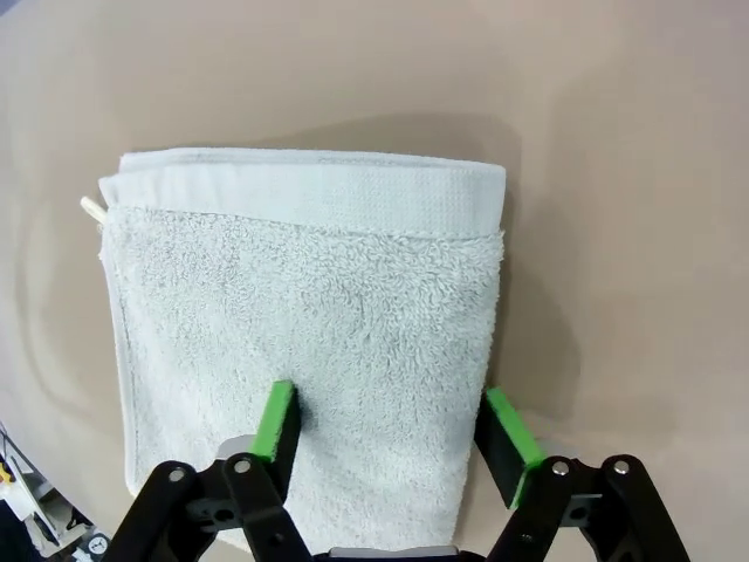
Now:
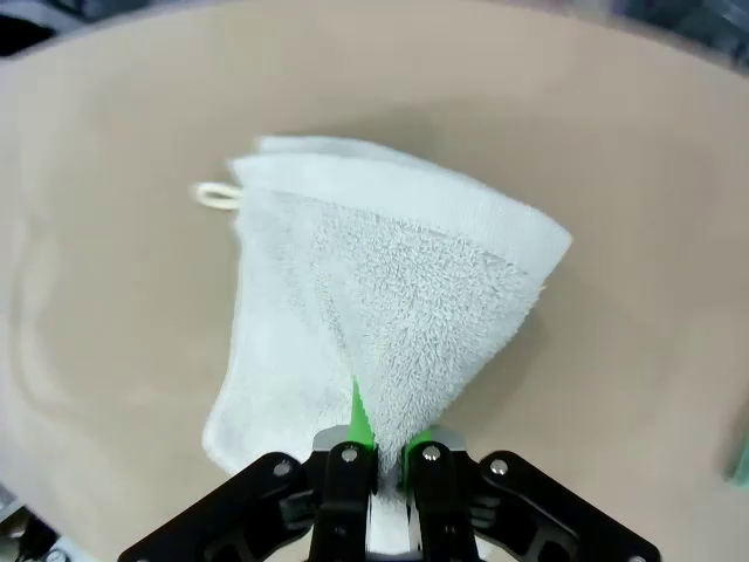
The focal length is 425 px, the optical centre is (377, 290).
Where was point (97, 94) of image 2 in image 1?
[85, 15]
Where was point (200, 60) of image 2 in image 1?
out of view
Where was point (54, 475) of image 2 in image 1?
[82, 476]
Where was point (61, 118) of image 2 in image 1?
[47, 57]
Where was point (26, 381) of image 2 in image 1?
[41, 376]
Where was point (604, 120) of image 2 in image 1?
out of view
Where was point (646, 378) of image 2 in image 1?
out of view
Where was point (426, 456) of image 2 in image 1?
on the gripper
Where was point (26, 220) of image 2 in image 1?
[19, 189]
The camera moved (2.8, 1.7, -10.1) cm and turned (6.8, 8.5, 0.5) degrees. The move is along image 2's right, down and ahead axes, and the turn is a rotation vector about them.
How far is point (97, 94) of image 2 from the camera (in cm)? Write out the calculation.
In image 1: (85, 15)
Lens distortion: too large to triangulate
Estimated depth ≈ 24.9 cm
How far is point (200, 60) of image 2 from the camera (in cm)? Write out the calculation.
In image 1: out of view, so can't triangulate
Estimated depth ≈ 22.6 cm
